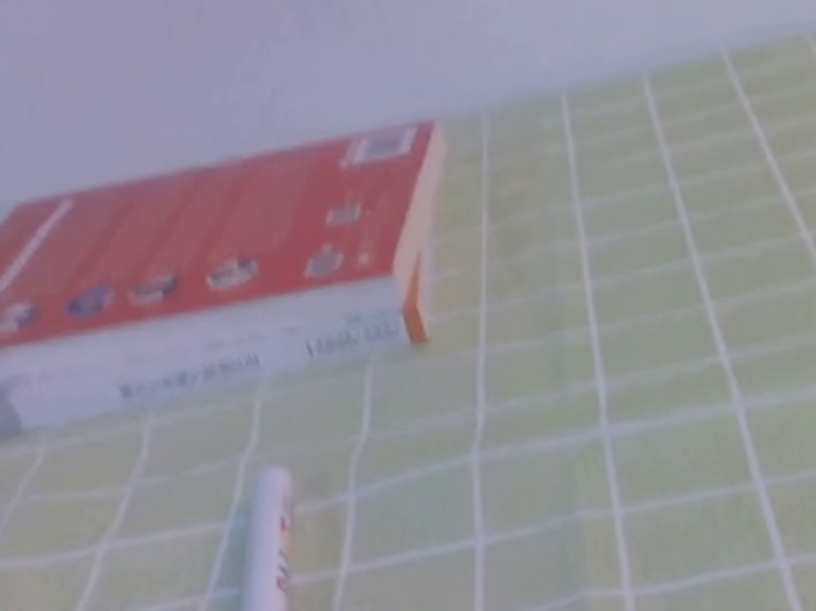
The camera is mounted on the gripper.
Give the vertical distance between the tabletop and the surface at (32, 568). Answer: Its height is 0 mm.
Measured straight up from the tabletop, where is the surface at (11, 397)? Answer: Its height is 15 mm.
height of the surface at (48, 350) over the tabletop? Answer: It's 30 mm up.
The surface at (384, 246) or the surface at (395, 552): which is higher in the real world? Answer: It's the surface at (384, 246).
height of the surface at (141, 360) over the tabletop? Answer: Its height is 19 mm.
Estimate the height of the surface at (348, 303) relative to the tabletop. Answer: Its height is 25 mm.
